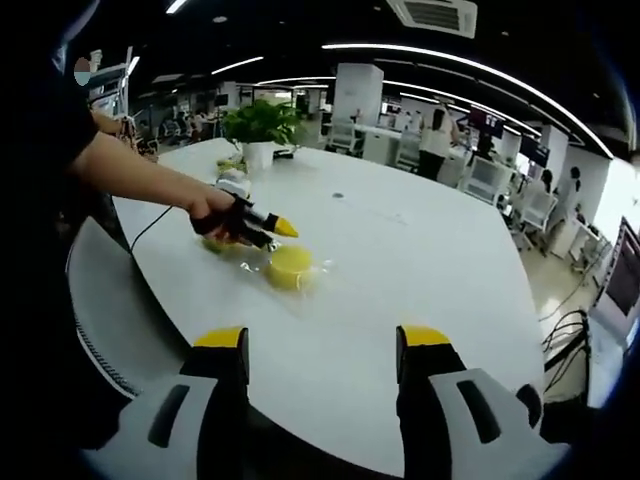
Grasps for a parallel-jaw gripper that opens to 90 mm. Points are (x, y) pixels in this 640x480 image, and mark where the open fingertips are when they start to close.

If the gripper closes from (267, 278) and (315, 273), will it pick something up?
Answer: Yes

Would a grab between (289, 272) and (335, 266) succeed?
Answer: No

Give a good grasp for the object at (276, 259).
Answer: [[266, 272], [314, 269]]

